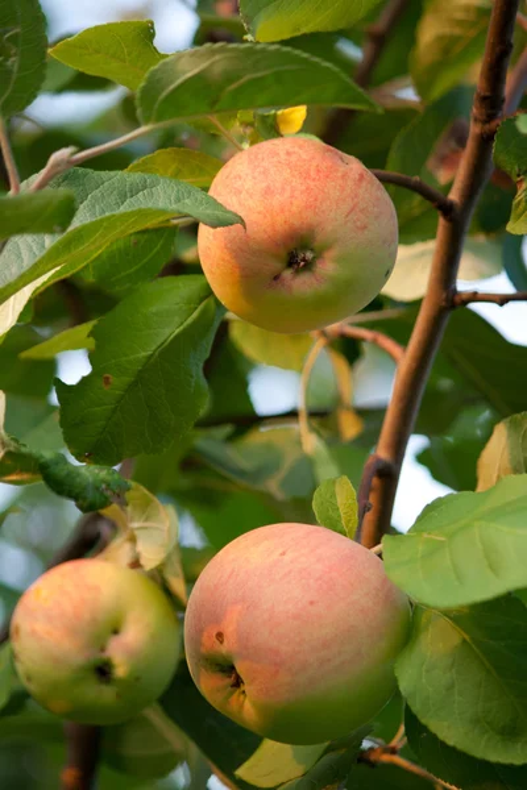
Checking: how far is the thin twig at (82,157) from my camera right now? Measure in millimetres. 509 mm
I'm curious how wide the brown woody branch at (419,190) is. Measure in millimetres. 5 mm
Edge to edge, how wide is the apple at (295,632)? Measure in millimetres. 73 mm
What's nearer the camera in this picture, the green leaf at (243,83) or the brown woody branch at (419,190)? the green leaf
What's the straight distance from the thin twig at (82,157) over to the brown woody branch at (419,190)? Measure in millimetres. 145 mm
